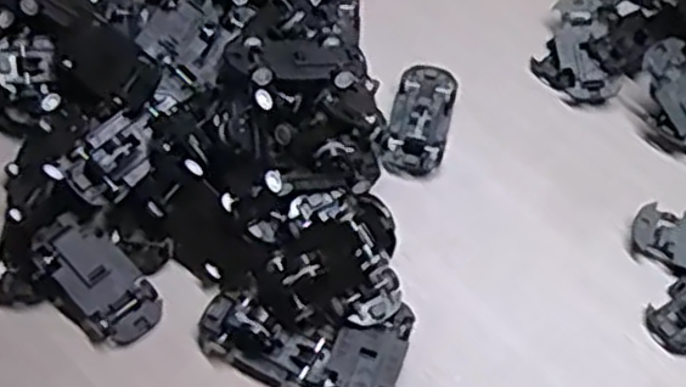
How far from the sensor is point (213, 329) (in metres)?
0.378

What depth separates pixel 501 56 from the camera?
472 mm

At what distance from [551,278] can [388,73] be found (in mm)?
136

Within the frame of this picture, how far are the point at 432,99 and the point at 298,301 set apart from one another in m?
0.140

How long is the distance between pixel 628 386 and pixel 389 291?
112mm

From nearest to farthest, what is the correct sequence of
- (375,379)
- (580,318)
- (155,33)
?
1. (375,379)
2. (580,318)
3. (155,33)

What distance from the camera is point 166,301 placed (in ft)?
1.273

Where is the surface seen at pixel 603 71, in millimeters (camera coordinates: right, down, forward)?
(137, -64, 460)

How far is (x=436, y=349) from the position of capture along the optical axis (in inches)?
15.27

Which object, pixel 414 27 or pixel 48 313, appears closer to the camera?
pixel 48 313

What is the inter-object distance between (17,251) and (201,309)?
0.086 metres

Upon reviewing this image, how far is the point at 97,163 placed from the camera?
1.278 feet

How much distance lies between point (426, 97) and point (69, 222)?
18.7cm

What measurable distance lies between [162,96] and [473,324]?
0.182 m

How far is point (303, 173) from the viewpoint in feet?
1.294

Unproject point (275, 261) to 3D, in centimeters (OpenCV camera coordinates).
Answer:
(-3.0, 3.0, 38.4)

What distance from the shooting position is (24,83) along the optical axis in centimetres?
42.8

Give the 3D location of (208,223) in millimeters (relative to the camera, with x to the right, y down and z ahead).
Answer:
(-60, 13, 389)

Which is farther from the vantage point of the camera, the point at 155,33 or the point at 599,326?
the point at 155,33

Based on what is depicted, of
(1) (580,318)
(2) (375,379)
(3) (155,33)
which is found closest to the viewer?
(2) (375,379)

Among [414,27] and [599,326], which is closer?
[599,326]

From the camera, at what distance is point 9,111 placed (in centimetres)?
43.5

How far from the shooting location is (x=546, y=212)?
42.5 centimetres
